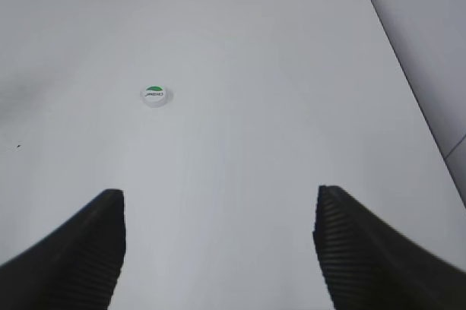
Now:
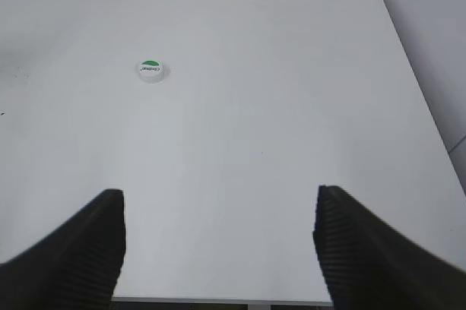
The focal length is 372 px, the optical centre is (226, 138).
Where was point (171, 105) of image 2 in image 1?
[176, 127]
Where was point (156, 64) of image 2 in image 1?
[160, 89]
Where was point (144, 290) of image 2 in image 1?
[160, 307]
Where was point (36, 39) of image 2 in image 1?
[46, 72]
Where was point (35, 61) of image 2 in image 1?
[45, 93]
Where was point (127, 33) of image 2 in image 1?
[130, 60]
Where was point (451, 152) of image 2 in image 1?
[446, 158]
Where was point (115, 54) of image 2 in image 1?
[121, 81]
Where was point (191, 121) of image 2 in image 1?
[196, 142]
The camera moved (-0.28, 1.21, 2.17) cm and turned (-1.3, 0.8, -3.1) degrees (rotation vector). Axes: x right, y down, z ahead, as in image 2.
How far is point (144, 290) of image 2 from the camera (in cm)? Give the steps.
In image 1: (160, 307)
Lens distortion: small
With the camera's turn undone = (160, 307) rotated by (1.3, -0.8, 3.1) degrees = (147, 293)
Shift in x = 147 - 144 = 3 px, too small to triangulate
Depth by eye ≈ 31.9 cm
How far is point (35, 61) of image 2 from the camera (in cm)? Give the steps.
In image 1: (45, 93)
Lens distortion: small
With the camera's turn undone = (45, 93) rotated by (1.3, -0.8, 3.1) degrees = (41, 74)
Shift in y = 74 - 61 = 13 px
Pixels from centre = 74 - 138 = -64 px
Depth = (focal length × move down - pixels from centre × move ahead) / shift = (372 × 1.21 - (-64) × 2.17) / 13 = (450.12 - (-138.88)) / 13 = 589 / 13 = 45.3 cm
